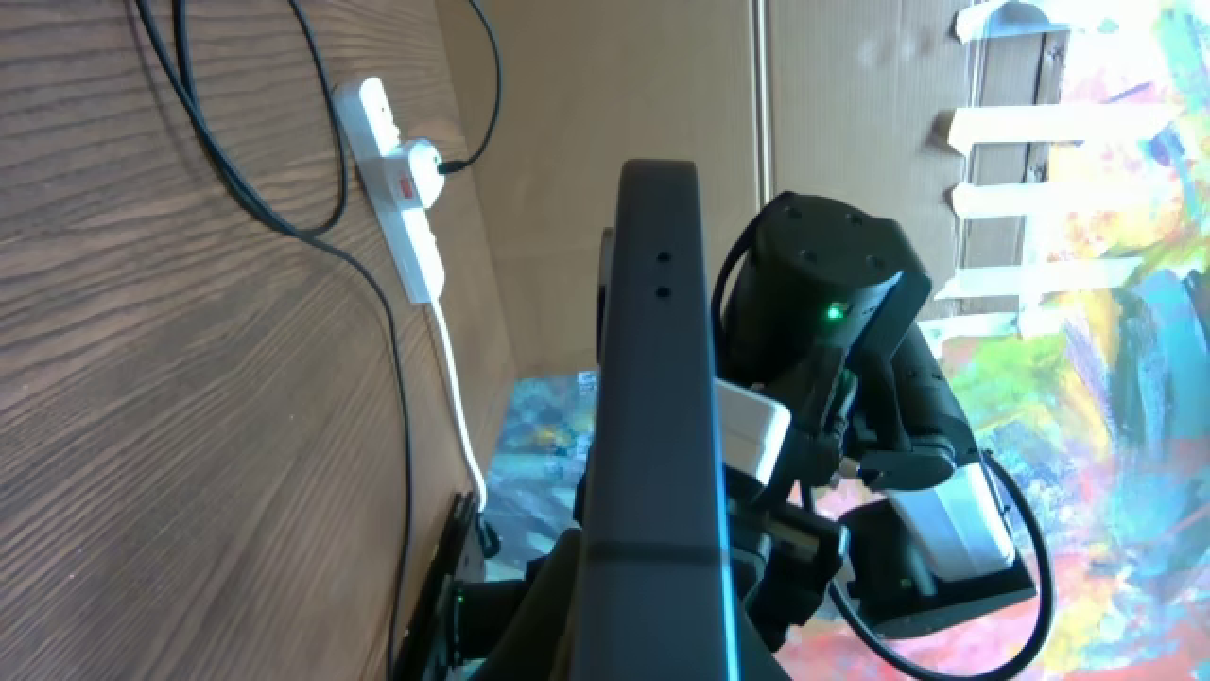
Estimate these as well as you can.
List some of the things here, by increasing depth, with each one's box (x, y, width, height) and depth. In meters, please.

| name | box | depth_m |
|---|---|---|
| white plug adapter | [335, 78, 109, 227] | 0.519 |
| cardboard sheet | [769, 0, 207, 282] | 0.890 |

